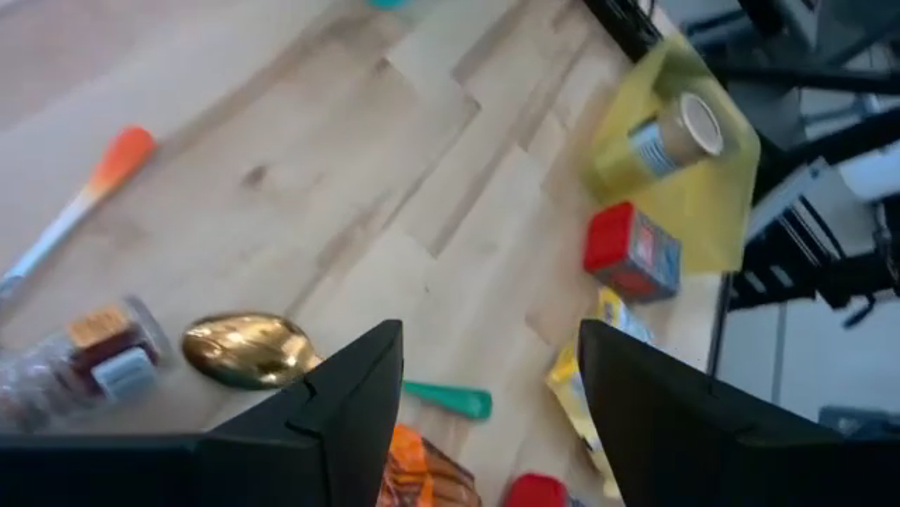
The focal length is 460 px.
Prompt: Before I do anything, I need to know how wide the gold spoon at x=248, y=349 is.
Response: 41 mm

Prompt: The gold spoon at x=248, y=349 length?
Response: 66 mm

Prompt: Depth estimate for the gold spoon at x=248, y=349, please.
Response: 239 mm

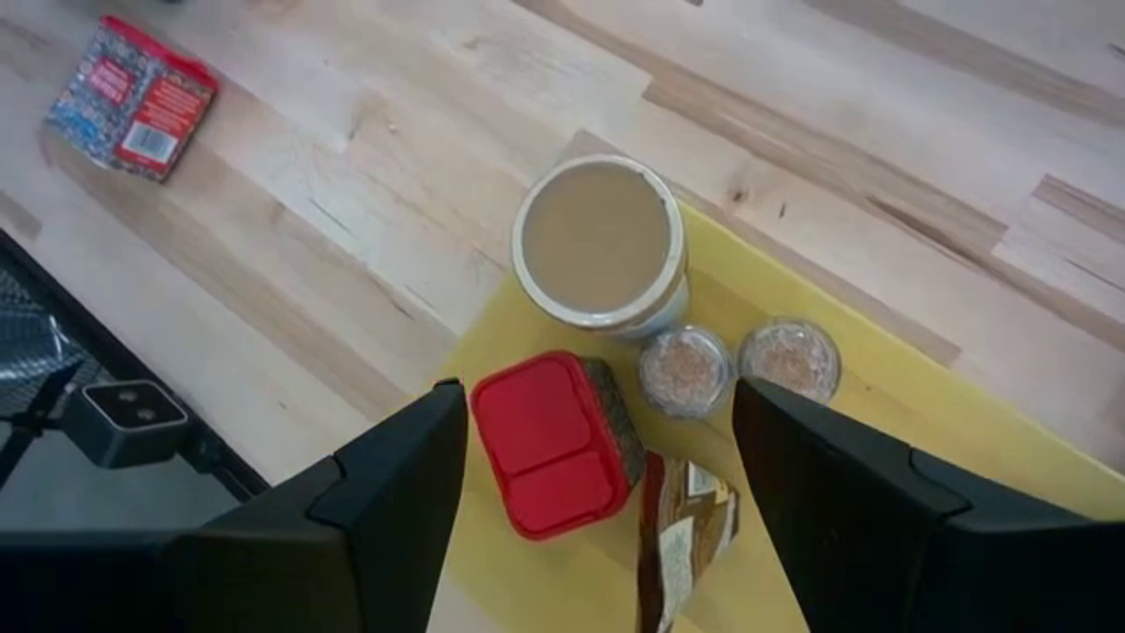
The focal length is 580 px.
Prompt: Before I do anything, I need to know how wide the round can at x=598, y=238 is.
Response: 59 mm

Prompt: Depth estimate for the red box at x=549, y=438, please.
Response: 216 mm

